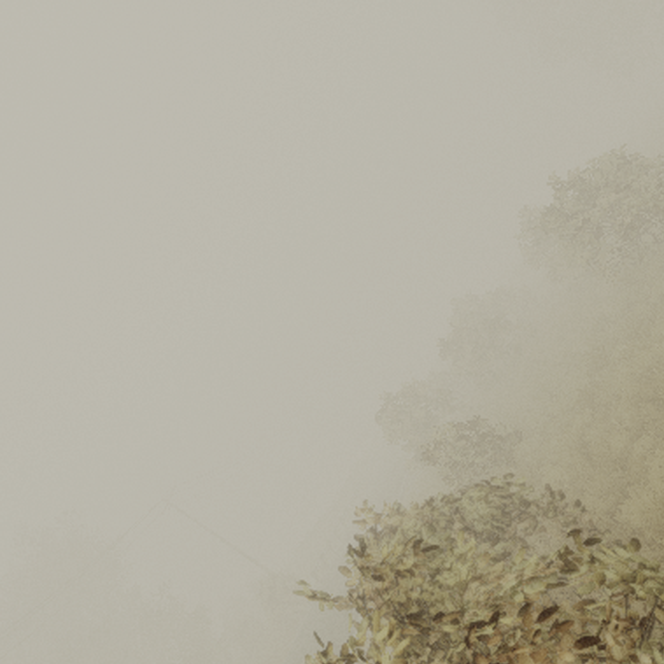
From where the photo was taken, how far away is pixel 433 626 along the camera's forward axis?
16.0 ft

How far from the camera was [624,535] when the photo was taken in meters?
7.40

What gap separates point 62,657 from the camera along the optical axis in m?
28.4

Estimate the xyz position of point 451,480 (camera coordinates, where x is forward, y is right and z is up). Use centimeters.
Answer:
(1461, 298, -392)

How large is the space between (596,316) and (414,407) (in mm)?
8295

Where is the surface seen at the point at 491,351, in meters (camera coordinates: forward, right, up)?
(24.54, 6.41, -1.01)

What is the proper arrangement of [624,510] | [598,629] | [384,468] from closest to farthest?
[598,629], [624,510], [384,468]

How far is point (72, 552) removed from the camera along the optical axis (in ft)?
111

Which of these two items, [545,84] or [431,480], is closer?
[431,480]

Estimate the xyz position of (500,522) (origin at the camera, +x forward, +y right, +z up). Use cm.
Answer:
(772, 224, -264)

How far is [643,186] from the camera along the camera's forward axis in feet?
48.9

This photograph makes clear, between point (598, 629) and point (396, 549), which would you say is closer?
point (598, 629)

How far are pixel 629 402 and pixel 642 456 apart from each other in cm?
157

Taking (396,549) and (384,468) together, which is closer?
(396,549)

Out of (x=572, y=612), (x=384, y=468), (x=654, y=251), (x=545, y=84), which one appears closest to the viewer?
(x=572, y=612)

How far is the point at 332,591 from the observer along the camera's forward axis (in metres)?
23.8

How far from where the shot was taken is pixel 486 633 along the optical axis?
3.71m

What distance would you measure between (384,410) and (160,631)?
75.4ft

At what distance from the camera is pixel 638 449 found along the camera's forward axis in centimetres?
891

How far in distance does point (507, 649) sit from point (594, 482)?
21.1 feet
